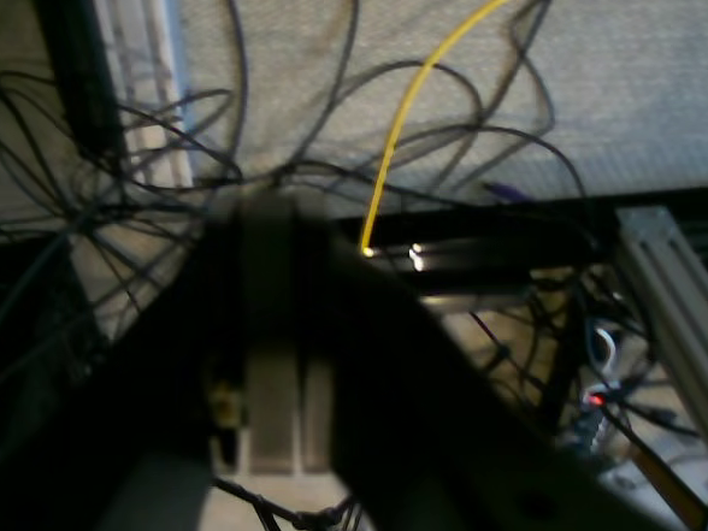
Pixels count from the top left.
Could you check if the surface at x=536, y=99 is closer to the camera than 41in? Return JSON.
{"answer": true}
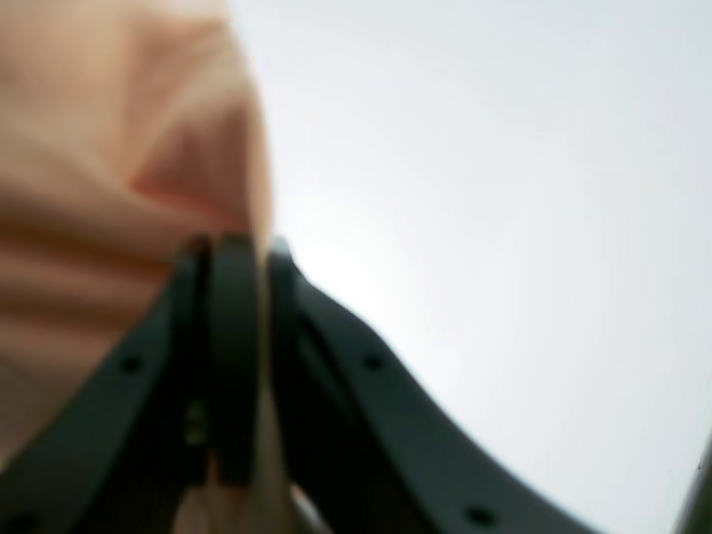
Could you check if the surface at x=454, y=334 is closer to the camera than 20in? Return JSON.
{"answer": true}
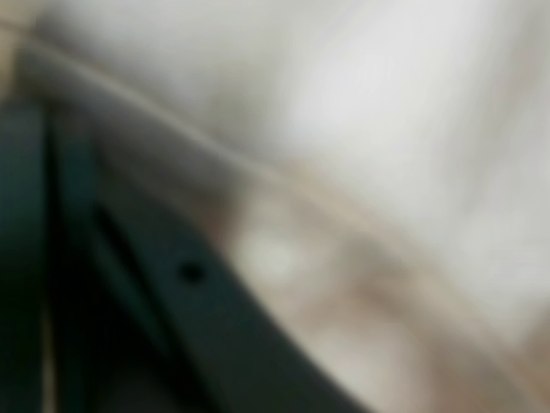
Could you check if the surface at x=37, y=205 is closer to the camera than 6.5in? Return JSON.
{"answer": true}
